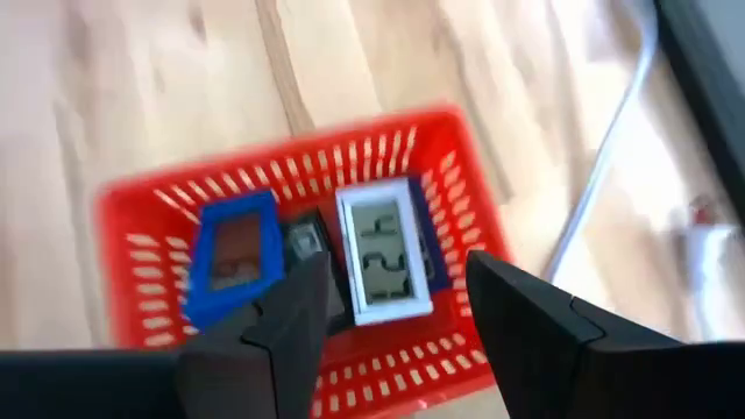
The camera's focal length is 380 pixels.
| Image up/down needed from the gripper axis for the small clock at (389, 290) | Down |
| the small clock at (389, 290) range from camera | 6.8 inches |
